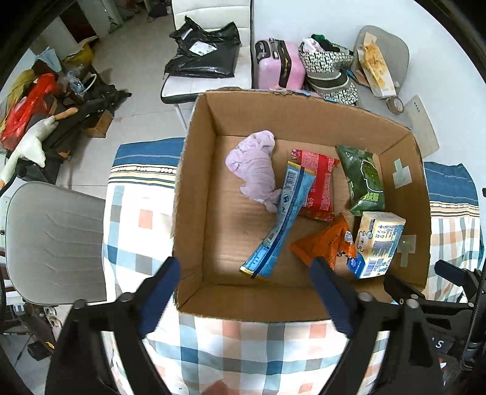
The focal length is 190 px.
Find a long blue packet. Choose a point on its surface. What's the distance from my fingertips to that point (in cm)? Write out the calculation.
Where the fingertips would meet: pixel (244, 254), depth: about 13.1 cm
Long blue packet: pixel (284, 219), depth: about 22.9 cm
Forward = object depth - fingertip depth = 22.9 - 13.1 = 9.8 cm
Right of the fingertips: about 5.0 cm
Down from the fingertips: about -1.9 cm
Distance = sqrt(forward^2 + right^2 + down^2) = sqrt(9.8^2 + 5.0^2 + (-1.9)^2) = 11.2 cm
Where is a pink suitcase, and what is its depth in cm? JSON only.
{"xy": [281, 64], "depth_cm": 64.3}
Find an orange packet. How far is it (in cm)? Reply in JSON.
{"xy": [326, 243], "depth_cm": 22.4}
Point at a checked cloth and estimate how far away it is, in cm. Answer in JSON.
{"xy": [243, 349], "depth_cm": 23.0}
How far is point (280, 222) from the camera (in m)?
0.232
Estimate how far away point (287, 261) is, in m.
0.257
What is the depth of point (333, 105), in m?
0.195
